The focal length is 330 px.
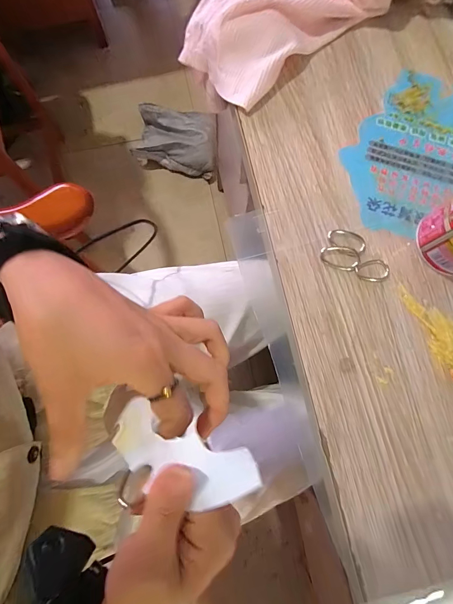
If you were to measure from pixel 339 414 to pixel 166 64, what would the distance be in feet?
4.348

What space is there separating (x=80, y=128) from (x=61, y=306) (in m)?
1.224

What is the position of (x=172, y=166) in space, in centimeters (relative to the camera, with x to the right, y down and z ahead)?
(-17.6, -44.1, 106.7)

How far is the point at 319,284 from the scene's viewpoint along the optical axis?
280 mm

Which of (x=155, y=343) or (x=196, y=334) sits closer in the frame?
(x=155, y=343)

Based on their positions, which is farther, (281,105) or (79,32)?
(79,32)

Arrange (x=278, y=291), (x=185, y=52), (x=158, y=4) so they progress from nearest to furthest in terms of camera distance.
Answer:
(x=185, y=52), (x=278, y=291), (x=158, y=4)

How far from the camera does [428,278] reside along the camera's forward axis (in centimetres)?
28.3

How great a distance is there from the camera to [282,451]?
41.3 cm

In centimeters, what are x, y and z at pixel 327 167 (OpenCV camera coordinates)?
(9.3, -12.4, 30.1)

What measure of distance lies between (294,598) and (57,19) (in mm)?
1768

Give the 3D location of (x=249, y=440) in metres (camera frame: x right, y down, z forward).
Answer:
(0.029, 0.179, 0.422)

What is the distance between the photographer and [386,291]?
27.9cm

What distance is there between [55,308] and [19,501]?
177 mm

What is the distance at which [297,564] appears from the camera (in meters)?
0.804

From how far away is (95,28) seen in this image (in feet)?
3.536

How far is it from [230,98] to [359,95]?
124 millimetres

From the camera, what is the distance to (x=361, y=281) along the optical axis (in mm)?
280

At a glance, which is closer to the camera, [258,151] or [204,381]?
[204,381]

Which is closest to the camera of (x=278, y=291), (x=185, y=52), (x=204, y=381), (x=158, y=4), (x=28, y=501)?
(x=204, y=381)

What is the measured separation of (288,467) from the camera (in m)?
0.409

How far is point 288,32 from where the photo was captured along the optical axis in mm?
305

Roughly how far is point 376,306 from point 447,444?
120mm
